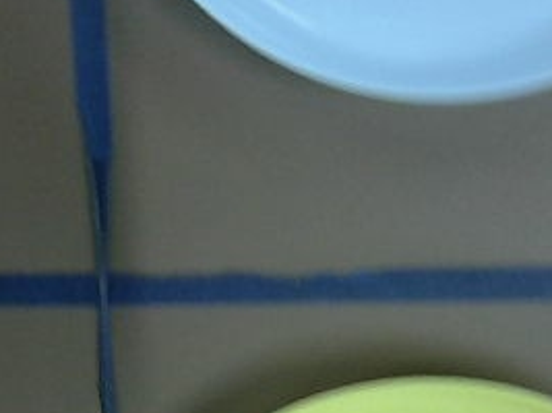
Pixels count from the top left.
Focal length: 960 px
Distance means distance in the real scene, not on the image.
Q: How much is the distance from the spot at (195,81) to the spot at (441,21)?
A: roughly 7.1 centimeters
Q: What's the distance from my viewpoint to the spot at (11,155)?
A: roughly 28.7 centimeters
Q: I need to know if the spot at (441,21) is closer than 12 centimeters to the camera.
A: no
